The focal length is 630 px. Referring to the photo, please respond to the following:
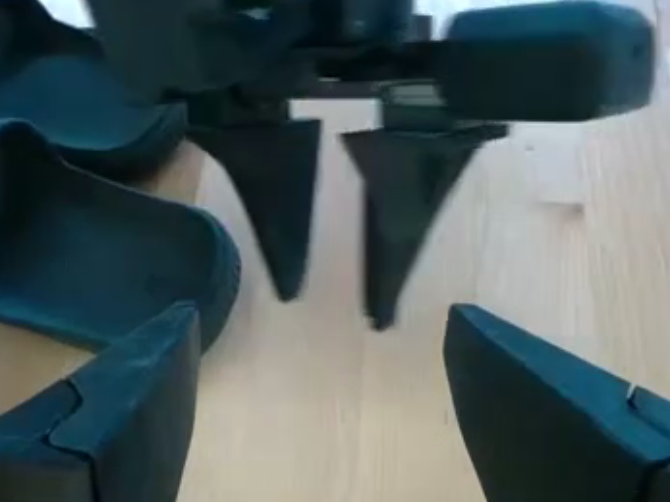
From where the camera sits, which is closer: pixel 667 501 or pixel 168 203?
pixel 667 501

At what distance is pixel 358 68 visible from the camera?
20.2 cm

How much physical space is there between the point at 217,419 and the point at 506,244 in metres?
0.15

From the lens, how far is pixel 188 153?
33.6 cm

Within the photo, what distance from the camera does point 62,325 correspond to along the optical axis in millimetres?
277

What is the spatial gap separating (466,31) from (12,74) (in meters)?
0.30

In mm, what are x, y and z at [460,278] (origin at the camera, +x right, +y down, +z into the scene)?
(55, 12, 292)

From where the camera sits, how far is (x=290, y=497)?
0.25m

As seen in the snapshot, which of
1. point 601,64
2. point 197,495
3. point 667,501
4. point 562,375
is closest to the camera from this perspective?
point 667,501

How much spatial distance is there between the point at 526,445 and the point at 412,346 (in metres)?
0.20

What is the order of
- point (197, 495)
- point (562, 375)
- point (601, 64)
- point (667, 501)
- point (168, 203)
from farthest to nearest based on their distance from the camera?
1. point (168, 203)
2. point (197, 495)
3. point (601, 64)
4. point (562, 375)
5. point (667, 501)

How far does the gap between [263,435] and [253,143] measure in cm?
12.2

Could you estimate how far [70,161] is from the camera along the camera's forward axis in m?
0.32

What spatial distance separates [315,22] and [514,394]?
141 millimetres

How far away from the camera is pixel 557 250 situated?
0.30 meters

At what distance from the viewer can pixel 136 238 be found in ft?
0.97

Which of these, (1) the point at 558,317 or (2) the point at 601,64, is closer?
(2) the point at 601,64

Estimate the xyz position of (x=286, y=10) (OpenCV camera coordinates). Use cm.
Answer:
(-1.3, -6.5, 16.7)

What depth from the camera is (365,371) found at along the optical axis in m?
0.27

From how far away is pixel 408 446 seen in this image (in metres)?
0.26

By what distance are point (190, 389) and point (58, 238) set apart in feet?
0.77

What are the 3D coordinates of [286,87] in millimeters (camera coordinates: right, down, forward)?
(-17, -58, 218)
